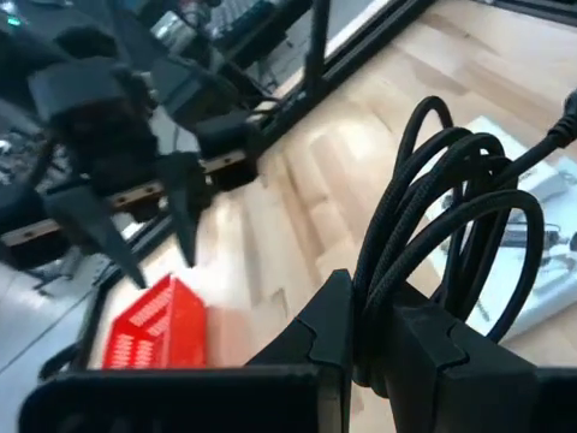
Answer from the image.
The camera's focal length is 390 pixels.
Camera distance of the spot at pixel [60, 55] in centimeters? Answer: 29.1 centimeters
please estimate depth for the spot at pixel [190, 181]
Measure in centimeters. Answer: 28.3 centimeters
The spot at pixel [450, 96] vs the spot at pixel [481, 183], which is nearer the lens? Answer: The spot at pixel [481, 183]
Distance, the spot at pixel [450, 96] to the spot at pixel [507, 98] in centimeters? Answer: 6.7 centimeters
